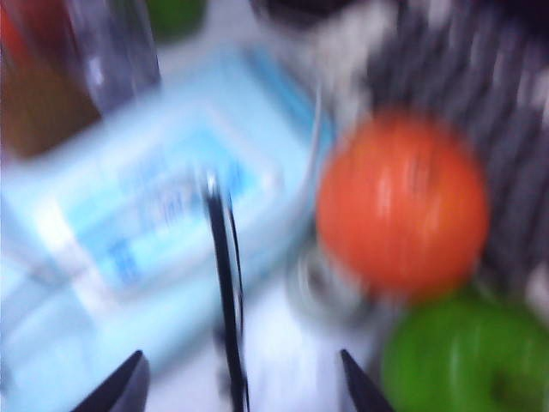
1. Checking: how far is point (525, 384) from my camera right now? [mm] Roughly is fine. Leave out the unit.
146
2. Checking: how far is point (268, 203) from my camera right now? [mm] Roughly is fine. Leave out the unit.
204
3. Checking: how far is point (47, 261) from my camera right now? [mm] Roughly is fine. Leave out the unit.
187
4. Checking: how far is point (333, 114) from my camera right now? [mm] Roughly is fine. Leave out the unit.
240
5. Checking: how far is point (83, 27) from my camera right now? [mm] Roughly is fine. Leave out the unit.
272
